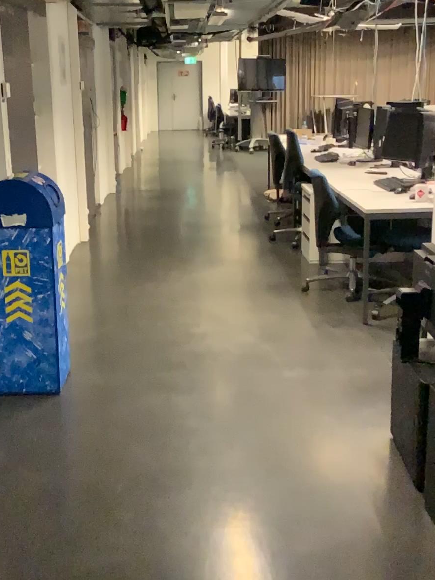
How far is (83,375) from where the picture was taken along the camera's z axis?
13.6ft

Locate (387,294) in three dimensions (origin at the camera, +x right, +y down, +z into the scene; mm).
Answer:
(1056, 27, 4971)

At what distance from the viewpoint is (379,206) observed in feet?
16.3

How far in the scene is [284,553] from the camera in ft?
8.56

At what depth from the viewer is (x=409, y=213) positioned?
4818 millimetres

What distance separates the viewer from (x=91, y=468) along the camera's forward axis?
3.17 m

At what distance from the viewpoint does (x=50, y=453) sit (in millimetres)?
3292

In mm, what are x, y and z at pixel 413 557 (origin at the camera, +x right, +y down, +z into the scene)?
(622, 850, 2593)

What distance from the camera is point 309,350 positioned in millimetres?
4469

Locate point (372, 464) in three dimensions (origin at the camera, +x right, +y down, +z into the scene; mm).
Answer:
(610, 688, 3184)

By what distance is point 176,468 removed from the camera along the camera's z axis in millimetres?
3170

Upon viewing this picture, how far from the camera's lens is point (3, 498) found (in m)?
2.94

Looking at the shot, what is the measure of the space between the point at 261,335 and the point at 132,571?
2.35 m
